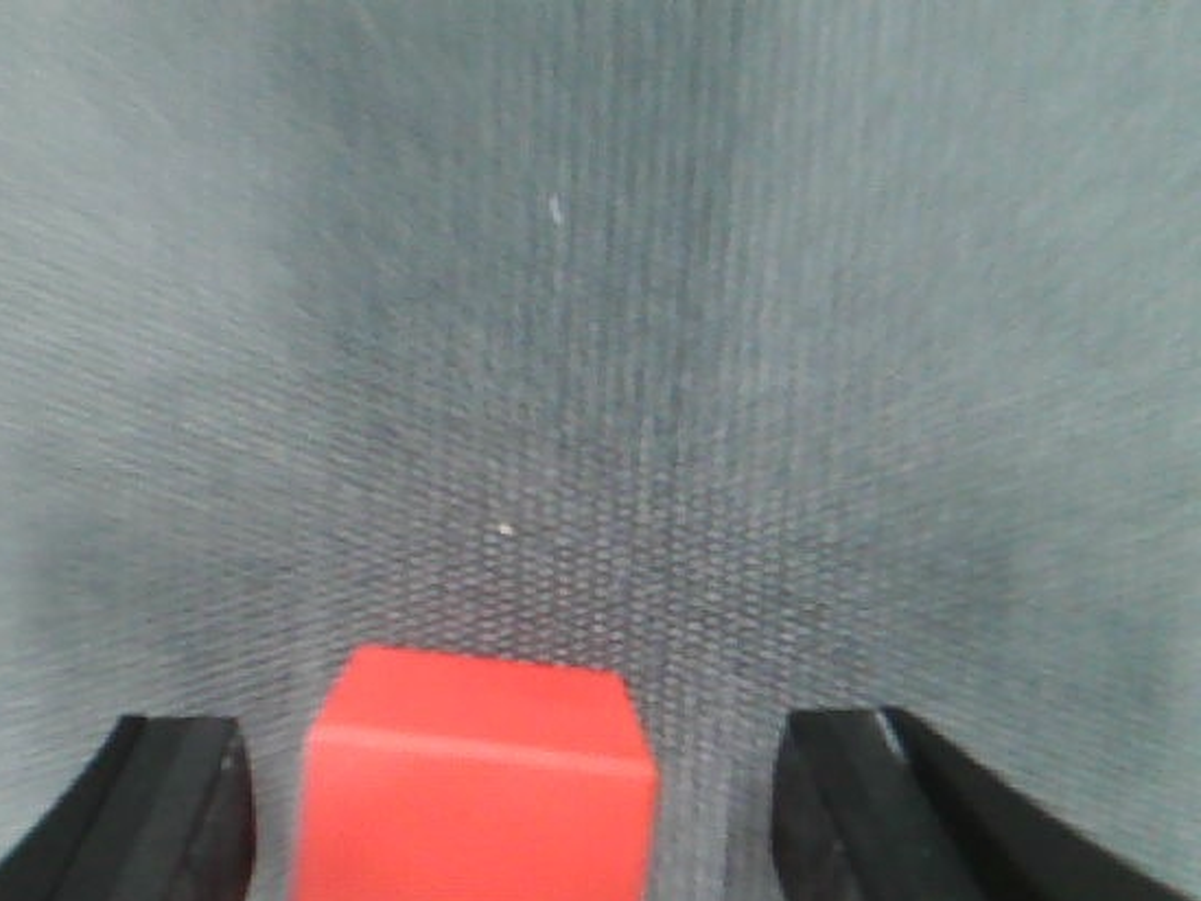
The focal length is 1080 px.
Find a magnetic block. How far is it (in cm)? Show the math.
Pixel: (480, 792)
Opposite edges: (300, 845), (643, 881)
Size in the image = sqrt((643 - 300)^2 + (881 - 845)^2) = 345 px
Real size: about 3.1 cm
Distance = focal length * real size / size in the image = 1080 * 3.1 / 345 = 9.7 cm
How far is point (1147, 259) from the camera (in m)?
0.120
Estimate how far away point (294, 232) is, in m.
0.117
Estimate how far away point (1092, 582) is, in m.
0.123
